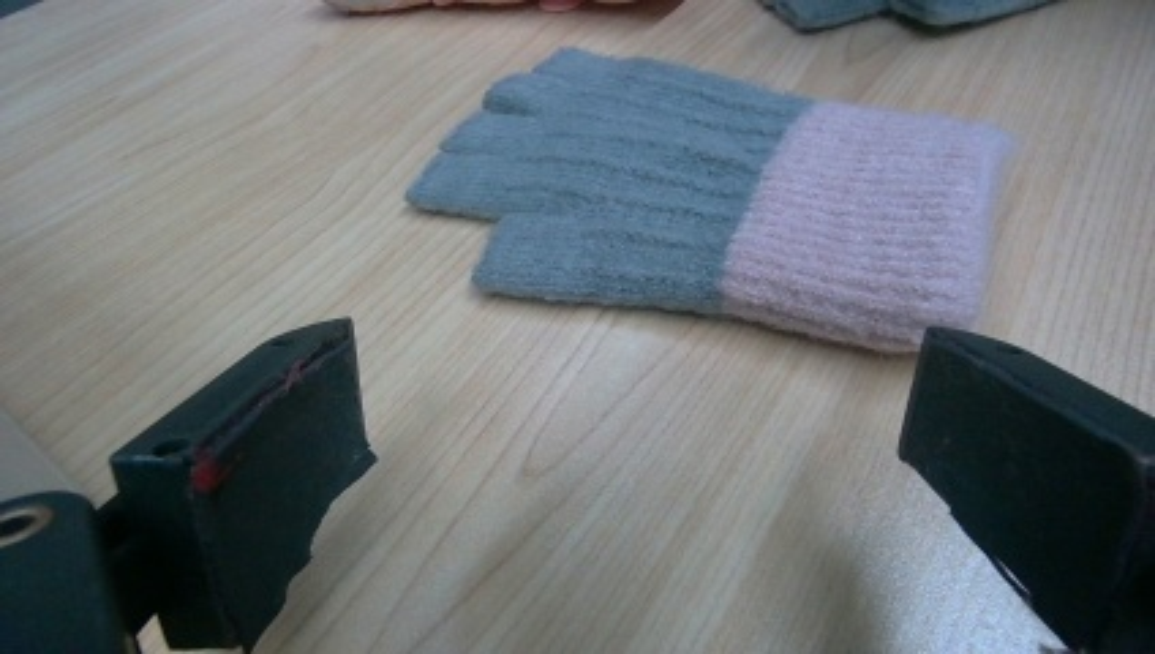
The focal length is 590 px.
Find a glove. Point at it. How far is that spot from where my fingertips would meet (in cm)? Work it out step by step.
Where the fingertips would meet: at (627, 366), depth ≈ 11.4 cm
Glove: at (687, 192), depth ≈ 16.2 cm
Forward = object depth − fingertip depth = 16.2 − 11.4 = 4.8 cm
Right of the fingertips ≈ 2.1 cm
Down from the fingertips ≈ -4.5 cm
Straight-line distance = √(forward² + right² + down²) = √(4.8² + 2.1² + (-4.5)²) = 6.9 cm
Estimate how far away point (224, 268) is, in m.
0.184
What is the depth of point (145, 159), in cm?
23.3
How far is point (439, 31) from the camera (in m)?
0.272
